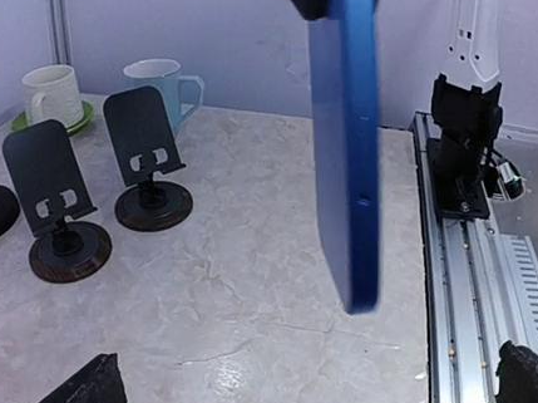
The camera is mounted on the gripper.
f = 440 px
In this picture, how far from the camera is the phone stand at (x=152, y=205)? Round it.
approx. 49 cm
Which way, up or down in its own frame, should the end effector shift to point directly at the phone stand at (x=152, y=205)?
down
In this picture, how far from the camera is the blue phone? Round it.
approx. 10 cm
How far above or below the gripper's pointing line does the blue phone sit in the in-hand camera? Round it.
7 cm up
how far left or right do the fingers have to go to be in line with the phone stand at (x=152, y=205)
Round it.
18 cm to the left
